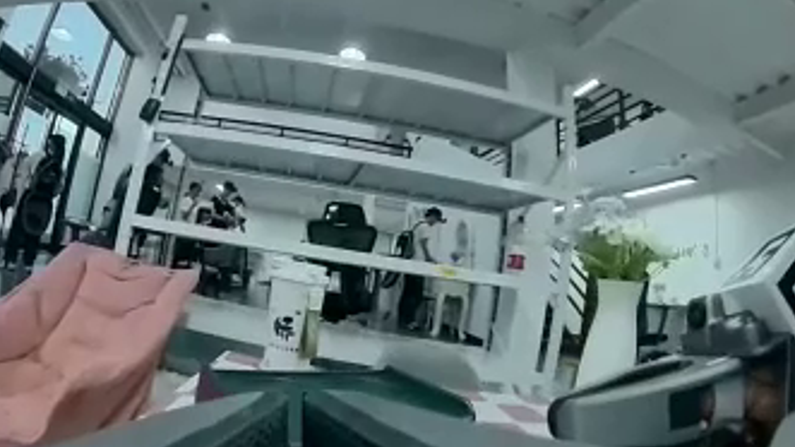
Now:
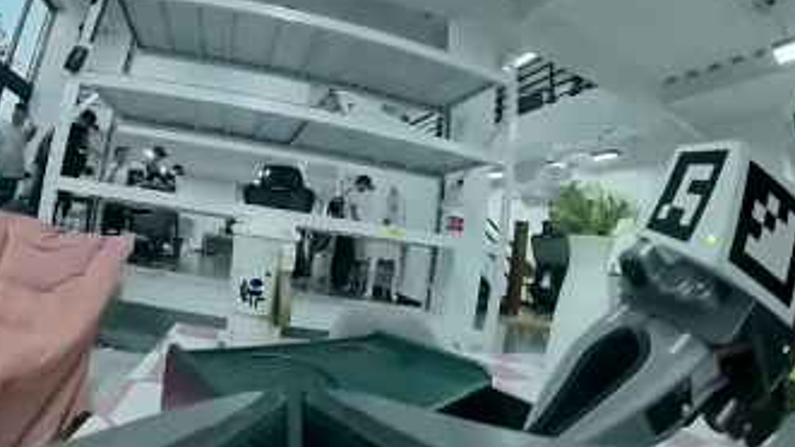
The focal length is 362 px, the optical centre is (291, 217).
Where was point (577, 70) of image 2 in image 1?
[643, 94]
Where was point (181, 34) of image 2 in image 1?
[245, 83]
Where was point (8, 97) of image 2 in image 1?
[90, 134]
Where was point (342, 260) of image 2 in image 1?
[410, 296]
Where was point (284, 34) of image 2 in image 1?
[341, 80]
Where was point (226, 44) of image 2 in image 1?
[288, 90]
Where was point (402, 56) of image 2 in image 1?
[457, 95]
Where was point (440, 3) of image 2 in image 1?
[496, 36]
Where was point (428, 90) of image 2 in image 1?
[487, 125]
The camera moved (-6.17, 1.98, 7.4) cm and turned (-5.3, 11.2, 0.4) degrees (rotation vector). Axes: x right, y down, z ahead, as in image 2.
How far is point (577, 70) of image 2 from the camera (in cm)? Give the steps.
In image 1: (643, 94)
Lens distortion: too large to triangulate
Depth ≈ 248.0 cm
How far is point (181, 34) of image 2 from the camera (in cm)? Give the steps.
In image 1: (245, 83)
Lens distortion: too large to triangulate
Depth ≈ 171.3 cm
